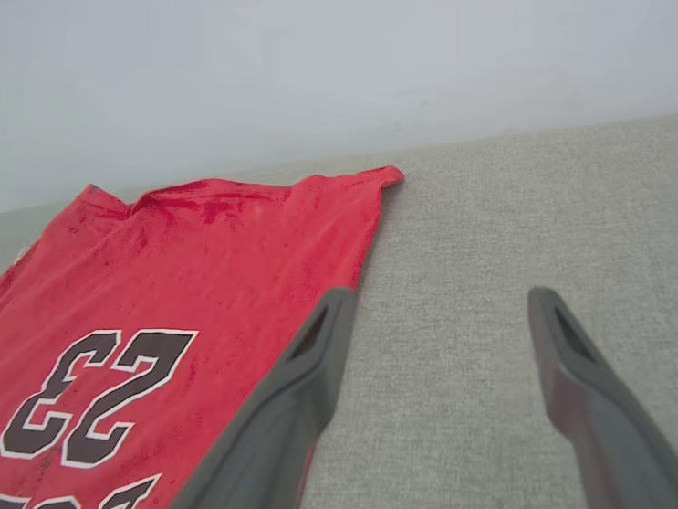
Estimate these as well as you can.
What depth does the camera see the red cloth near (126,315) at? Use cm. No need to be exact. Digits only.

32

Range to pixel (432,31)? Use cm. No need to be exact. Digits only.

45

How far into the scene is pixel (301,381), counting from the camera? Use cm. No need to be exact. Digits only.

8

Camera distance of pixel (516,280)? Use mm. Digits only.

226

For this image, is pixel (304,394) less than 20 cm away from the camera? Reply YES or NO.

YES

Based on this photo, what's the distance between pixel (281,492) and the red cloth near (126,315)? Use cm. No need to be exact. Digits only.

28

